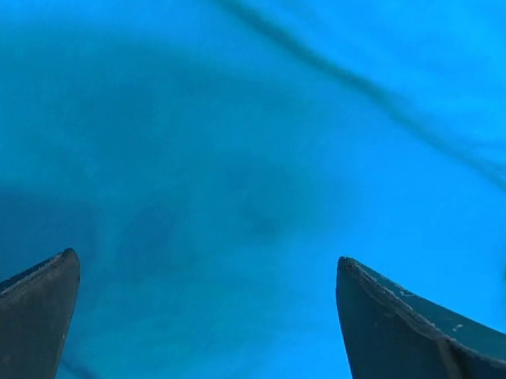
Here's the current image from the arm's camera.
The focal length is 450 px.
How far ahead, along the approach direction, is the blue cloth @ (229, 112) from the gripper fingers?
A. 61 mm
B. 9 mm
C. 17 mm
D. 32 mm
A
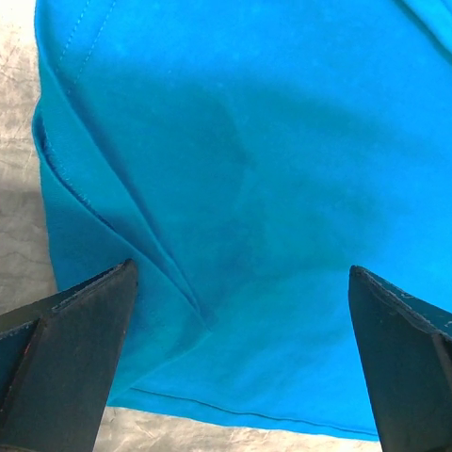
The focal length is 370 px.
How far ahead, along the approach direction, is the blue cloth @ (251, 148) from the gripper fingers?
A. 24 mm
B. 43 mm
B
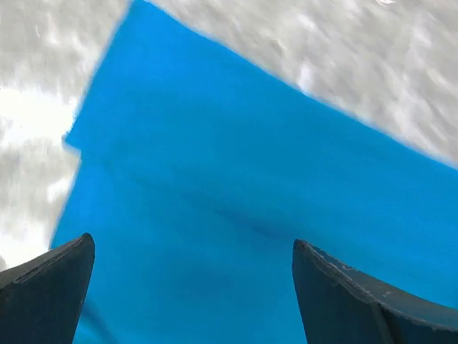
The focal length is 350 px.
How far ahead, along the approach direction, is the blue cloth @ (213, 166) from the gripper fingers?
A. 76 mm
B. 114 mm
B
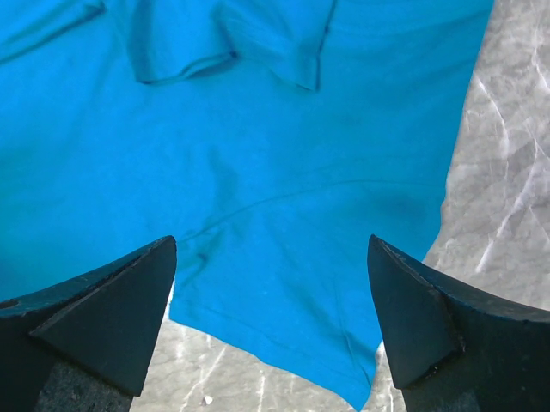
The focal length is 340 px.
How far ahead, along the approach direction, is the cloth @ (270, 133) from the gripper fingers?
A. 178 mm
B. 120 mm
B
